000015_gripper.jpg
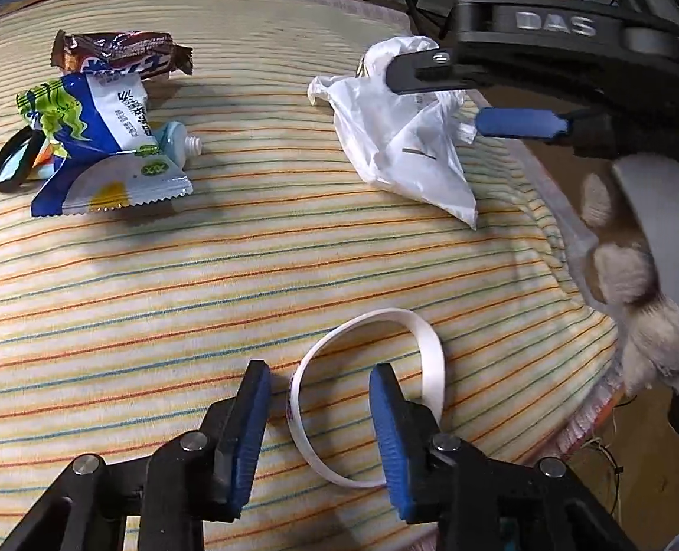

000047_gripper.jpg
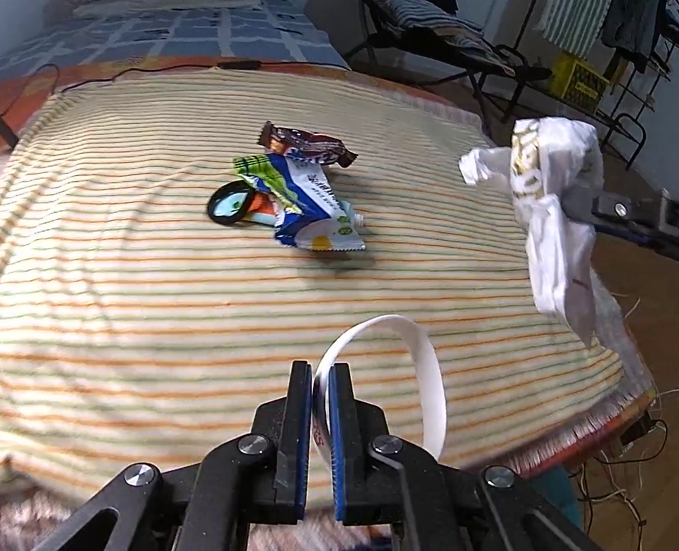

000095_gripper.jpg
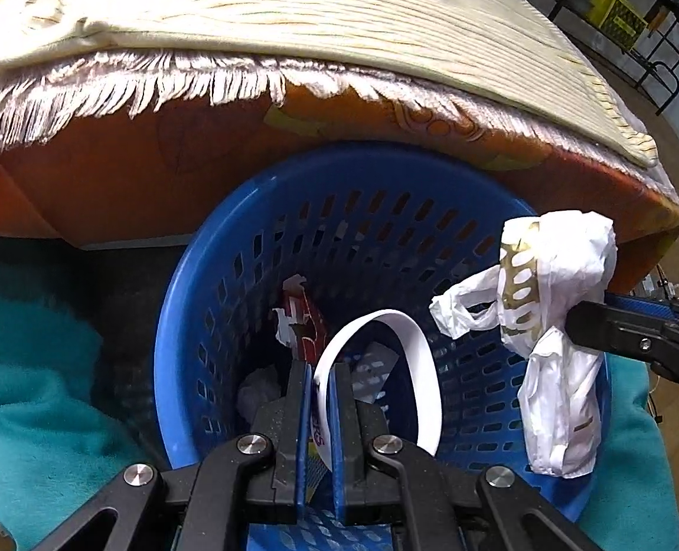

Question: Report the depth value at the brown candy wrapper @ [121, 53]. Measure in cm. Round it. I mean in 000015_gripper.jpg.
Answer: 13 cm.

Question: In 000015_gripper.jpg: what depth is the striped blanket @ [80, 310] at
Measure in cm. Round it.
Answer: 11 cm.

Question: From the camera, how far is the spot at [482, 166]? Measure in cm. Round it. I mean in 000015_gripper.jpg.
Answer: 24 cm.

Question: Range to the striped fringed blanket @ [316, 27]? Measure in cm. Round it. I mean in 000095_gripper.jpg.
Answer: 15 cm.

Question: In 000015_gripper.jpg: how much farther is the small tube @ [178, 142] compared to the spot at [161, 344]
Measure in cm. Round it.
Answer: 3 cm.

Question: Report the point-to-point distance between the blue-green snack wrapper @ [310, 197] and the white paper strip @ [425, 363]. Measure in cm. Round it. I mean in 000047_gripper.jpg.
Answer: 15 cm.

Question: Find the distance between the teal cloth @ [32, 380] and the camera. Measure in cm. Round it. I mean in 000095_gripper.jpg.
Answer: 16 cm.

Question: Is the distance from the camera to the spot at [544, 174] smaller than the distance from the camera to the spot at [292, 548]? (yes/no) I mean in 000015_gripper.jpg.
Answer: No.

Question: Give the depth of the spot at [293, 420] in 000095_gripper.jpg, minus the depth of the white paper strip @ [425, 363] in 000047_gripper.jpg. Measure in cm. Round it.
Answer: -6 cm.

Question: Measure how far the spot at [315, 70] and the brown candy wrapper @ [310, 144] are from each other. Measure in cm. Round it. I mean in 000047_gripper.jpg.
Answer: 37 cm.

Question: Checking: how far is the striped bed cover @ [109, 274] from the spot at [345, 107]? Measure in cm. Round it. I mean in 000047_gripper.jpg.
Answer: 34 cm.

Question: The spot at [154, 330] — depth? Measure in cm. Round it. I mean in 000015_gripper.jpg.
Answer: 11 cm.

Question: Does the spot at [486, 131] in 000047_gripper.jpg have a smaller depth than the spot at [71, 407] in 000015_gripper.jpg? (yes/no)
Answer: No.

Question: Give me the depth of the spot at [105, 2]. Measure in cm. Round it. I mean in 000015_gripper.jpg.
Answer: 21 cm.

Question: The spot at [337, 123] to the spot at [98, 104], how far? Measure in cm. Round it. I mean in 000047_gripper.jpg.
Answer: 28 cm.

